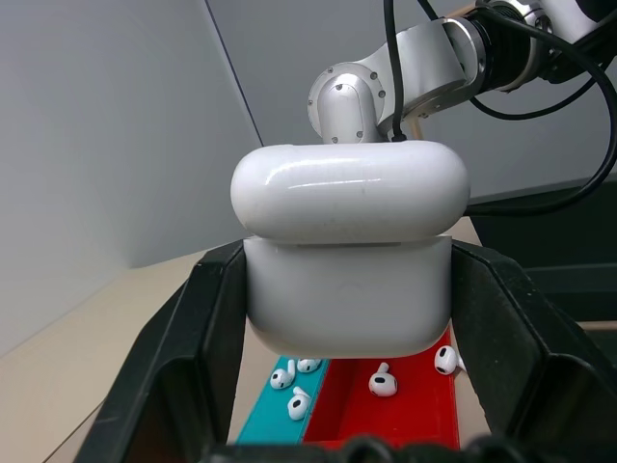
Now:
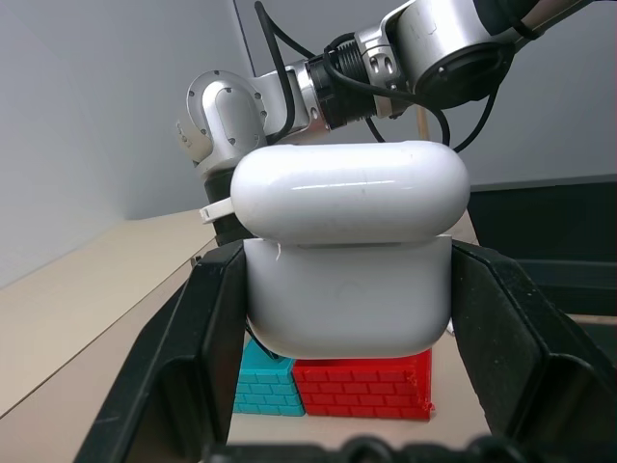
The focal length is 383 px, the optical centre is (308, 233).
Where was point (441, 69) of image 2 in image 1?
moved
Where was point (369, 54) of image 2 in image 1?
moved
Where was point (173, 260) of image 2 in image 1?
hidden
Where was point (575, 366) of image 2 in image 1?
on the gripper
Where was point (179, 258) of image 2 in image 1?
hidden
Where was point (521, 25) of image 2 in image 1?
moved
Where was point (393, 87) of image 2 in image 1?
moved
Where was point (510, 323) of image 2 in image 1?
on the gripper
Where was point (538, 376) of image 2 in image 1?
on the gripper
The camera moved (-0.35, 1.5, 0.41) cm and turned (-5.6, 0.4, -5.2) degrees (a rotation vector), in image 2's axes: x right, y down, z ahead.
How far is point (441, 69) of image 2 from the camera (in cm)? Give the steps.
Match in image 1: it moved, so can't triangulate
Depth by eye ≈ 25.0 cm
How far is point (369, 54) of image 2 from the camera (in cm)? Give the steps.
Match in image 1: it moved, so can't triangulate
Depth by eye ≈ 26.3 cm
